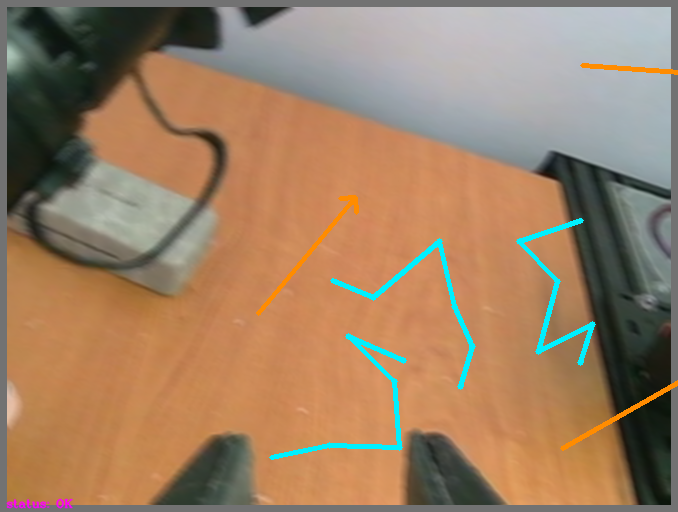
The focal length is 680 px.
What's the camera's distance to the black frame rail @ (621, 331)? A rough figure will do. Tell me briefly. Somewhere near 22 inches.
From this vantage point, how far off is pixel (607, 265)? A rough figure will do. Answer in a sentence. That's 25 inches.
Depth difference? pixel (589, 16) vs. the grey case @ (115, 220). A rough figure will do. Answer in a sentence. Pixel (589, 16) is 9 inches farther back.
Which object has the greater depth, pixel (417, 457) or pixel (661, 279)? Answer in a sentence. The farther one is pixel (661, 279).
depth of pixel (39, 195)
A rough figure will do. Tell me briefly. Depth: 6 inches.
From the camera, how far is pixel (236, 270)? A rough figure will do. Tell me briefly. About 19 inches from the camera.
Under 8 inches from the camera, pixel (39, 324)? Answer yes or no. no
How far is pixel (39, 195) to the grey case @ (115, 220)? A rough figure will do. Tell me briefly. Best guess: 11 inches.
